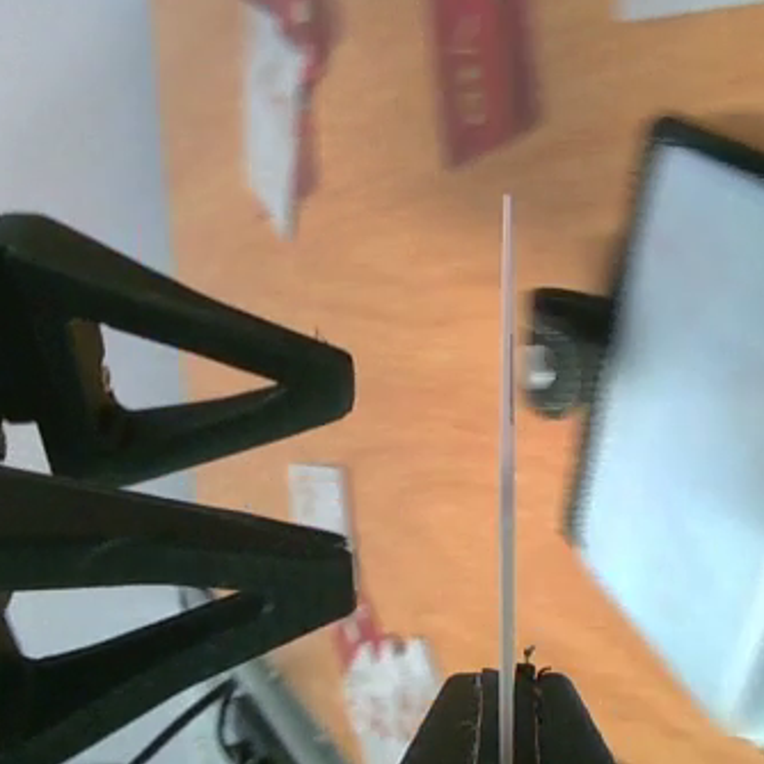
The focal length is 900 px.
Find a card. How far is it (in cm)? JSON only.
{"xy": [275, 62], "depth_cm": 39.8}
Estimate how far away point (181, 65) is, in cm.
56.5
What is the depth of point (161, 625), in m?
0.157
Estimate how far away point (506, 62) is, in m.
0.233
